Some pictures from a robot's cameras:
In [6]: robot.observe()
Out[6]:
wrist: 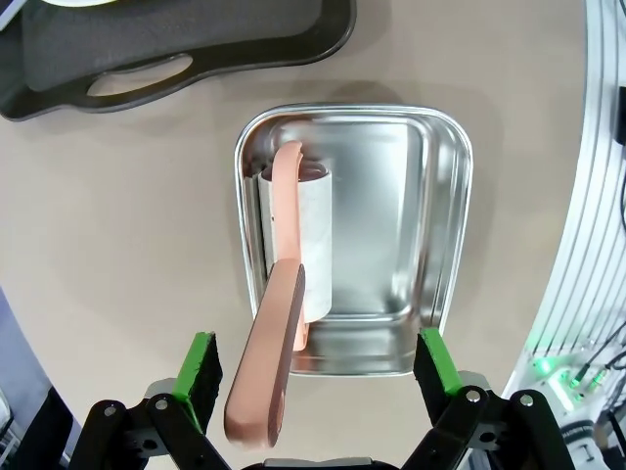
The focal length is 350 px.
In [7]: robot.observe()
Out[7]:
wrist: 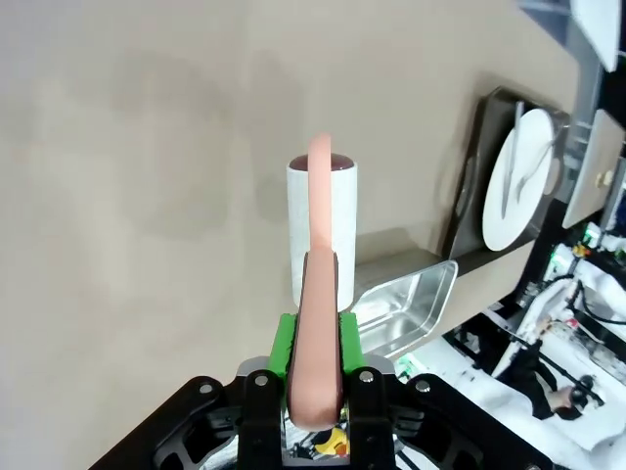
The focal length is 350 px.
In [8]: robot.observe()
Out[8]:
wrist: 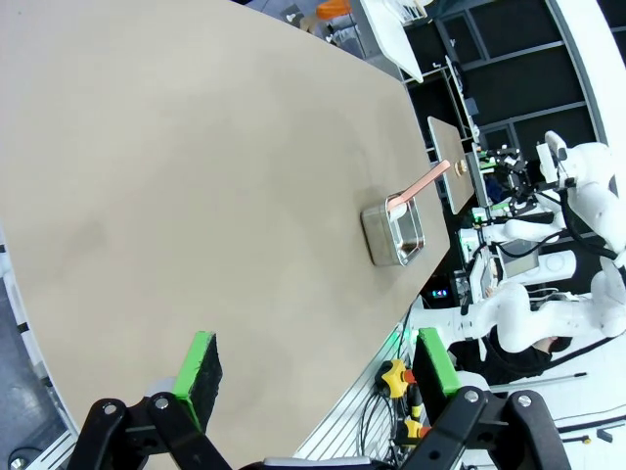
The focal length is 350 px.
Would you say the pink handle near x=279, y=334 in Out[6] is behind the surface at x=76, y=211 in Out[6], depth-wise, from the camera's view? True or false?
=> False
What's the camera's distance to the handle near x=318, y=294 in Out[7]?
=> 151 millimetres
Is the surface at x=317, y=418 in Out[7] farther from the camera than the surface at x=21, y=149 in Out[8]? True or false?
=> False
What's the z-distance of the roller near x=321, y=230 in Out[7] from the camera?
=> 187 millimetres
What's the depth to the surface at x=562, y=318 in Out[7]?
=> 2231 millimetres
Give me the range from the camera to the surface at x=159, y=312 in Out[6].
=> 304 millimetres
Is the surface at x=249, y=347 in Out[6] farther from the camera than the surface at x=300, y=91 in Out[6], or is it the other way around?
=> The surface at x=300, y=91 in Out[6]
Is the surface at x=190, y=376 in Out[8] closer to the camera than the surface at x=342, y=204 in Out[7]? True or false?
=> True
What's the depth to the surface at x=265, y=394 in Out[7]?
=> 97 millimetres
